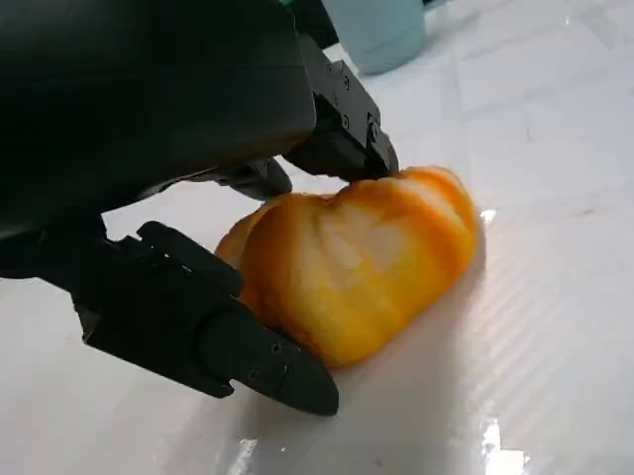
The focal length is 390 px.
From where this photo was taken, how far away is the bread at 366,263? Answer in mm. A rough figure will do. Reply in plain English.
The bread at 366,263 is at a depth of 125 millimeters.
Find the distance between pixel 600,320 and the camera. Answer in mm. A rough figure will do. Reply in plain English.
The range from the camera to pixel 600,320 is 116 millimeters.
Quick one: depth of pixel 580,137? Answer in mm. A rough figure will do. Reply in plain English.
The scene depth at pixel 580,137 is 180 millimeters.
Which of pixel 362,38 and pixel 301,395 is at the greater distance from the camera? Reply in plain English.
When pixel 362,38 and pixel 301,395 are compared by camera distance, the farther is pixel 362,38.
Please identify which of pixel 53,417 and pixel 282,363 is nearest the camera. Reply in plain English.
Looking at pixel 53,417 and pixel 282,363, what sits nearer the lens is pixel 282,363.
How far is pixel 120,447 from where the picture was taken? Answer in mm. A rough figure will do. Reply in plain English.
Along the camera's viewing axis, pixel 120,447 is 162 millimeters out.
